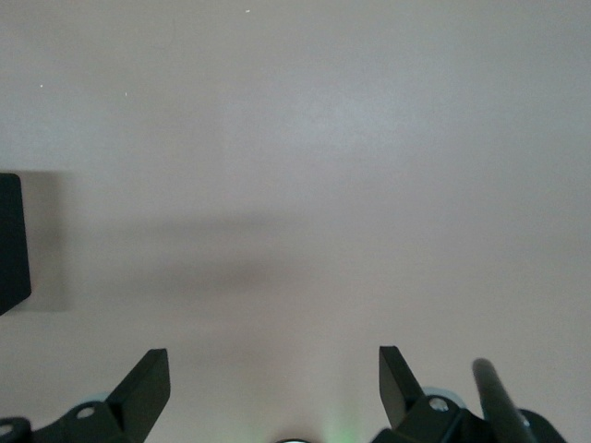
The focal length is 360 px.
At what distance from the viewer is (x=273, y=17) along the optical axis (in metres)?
0.57

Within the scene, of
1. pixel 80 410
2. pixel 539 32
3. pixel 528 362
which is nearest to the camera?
pixel 80 410

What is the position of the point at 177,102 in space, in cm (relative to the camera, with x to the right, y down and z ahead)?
(-19.9, -19.9, 58.9)

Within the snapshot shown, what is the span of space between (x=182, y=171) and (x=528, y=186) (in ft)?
1.98

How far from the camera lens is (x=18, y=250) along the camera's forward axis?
23.36 inches

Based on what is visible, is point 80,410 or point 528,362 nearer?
point 80,410

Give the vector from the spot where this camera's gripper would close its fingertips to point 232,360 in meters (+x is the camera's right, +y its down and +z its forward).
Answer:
(-0.112, 0.198, 0.504)

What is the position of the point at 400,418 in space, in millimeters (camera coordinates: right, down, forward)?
(36, 68, 123)

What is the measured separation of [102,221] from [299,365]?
1.451 feet

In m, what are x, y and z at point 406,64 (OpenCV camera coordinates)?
(0.179, -0.262, 0.585)

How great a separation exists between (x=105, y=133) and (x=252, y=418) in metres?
0.59

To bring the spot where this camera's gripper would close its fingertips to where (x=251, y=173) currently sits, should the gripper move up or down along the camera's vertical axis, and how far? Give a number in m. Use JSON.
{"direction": "up", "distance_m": 0.143}

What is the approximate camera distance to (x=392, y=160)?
2.005 feet

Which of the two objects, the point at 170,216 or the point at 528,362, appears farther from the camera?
the point at 528,362

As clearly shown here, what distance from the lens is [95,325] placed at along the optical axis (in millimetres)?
651

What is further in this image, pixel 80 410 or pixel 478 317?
pixel 478 317

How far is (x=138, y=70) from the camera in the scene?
0.58 metres

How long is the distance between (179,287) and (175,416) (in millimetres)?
264

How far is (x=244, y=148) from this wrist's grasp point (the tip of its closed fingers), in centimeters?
48.4

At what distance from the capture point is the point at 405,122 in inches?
23.66

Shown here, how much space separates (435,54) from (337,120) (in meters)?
0.19

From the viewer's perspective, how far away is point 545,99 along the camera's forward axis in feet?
1.96

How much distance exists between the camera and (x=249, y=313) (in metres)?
0.65

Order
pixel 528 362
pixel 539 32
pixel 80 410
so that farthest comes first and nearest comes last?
1. pixel 528 362
2. pixel 539 32
3. pixel 80 410

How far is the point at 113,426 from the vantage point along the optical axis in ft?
0.32

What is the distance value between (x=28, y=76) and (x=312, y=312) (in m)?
0.62

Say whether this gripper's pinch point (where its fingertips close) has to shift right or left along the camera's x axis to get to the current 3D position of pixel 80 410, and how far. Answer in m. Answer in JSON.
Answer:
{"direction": "left", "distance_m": 0.052}
